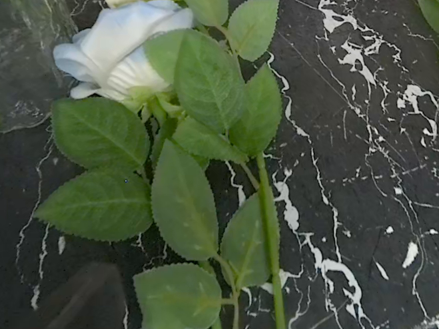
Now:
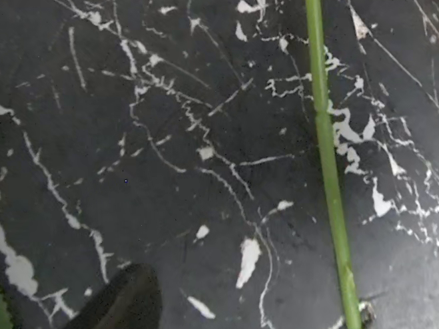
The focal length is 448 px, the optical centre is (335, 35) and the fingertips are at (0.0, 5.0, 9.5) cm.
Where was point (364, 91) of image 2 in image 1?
out of view
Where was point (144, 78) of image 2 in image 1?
[374, 145]
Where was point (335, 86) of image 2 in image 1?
out of view
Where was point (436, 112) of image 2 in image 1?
out of view
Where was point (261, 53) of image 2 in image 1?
[431, 154]
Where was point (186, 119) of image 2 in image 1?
[391, 171]
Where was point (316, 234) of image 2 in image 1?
out of view
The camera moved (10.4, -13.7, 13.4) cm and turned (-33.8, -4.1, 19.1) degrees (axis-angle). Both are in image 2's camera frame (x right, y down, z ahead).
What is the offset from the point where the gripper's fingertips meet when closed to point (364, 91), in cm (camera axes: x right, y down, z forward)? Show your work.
In image 1: out of view, so can't triangulate
Depth ≈ 15.2 cm
Right of the camera = (x - centre x) · depth / focal length = (364 - 335) · 15.2 / 448 = 1.0 cm
Down from the camera = (y - centre y) · depth / focal length = (91 - 35) · 15.2 / 448 = 1.9 cm
From the fingertips = (right, down, depth) - fingertips = (1.0, 1.9, 15.2) - (0.0, 5.0, 9.5) = (1.0, -3.1, 5.7) cm
Between the fingers? no
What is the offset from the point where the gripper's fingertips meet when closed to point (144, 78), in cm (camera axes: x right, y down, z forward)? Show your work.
In image 1: (374, 145)
Lens distortion: small
Corrected for the turn = (374, 145) rotated by (33.8, 4.1, -19.1) degrees = (399, -150)
Parallax in x = 399 - 144 = 255 px
Pixels from centre = 399 - 335 = 64 px
Depth = (focal length · move right - pixels from centre · move ahead) / parallax = (448 · 10.4 - 64 · 13.4) / 255 = (4659.2 - 857.6) / 255 = 3801.6 / 255 = 14.9 cm
Right of the camera = (x - centre x) · depth / focal length = (144 - 335) · 14.9 / 448 = -6.4 cm
Down from the camera = (y - centre y) · depth / focal length = (78 - 35) · 14.9 / 448 = 1.4 cm
From the fingertips = (right, down, depth) - fingertips = (-6.4, 1.4, 14.9) - (0.0, 5.0, 9.5) = (-6.4, -3.6, 5.4) cm
Between the fingers? no
